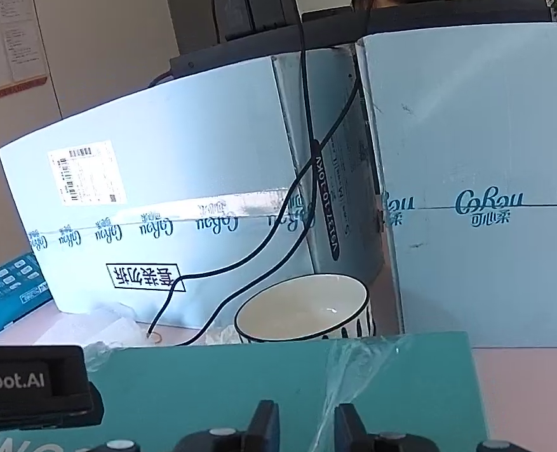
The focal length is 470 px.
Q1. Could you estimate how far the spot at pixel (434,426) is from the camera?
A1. about 15.4 centimeters

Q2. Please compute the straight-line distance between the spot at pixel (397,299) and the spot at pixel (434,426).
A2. about 25.0 centimeters

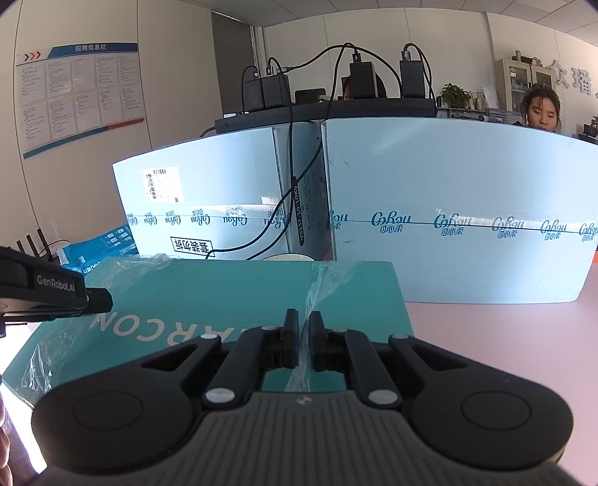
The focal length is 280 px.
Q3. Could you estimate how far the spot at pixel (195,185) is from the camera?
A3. about 46.1 centimeters

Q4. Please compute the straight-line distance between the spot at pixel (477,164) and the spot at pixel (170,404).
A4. about 37.3 centimeters

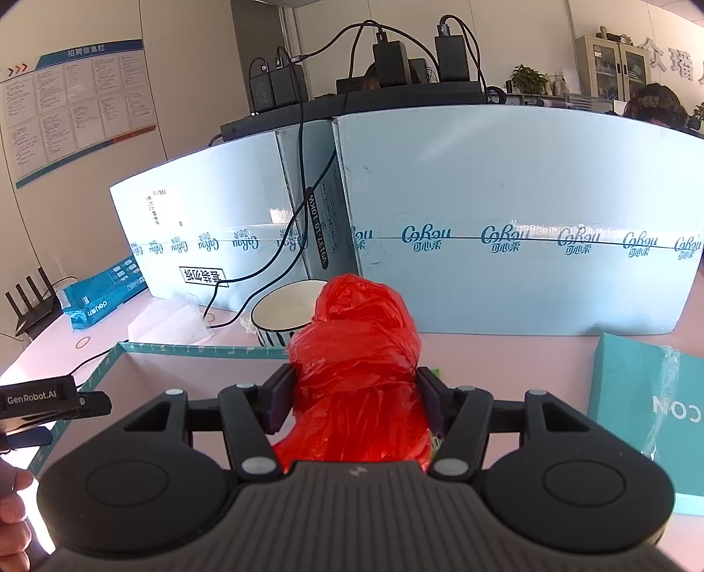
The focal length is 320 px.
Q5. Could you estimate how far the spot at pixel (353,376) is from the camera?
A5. about 11.3 centimeters

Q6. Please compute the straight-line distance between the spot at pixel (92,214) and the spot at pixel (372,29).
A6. about 351.8 centimeters

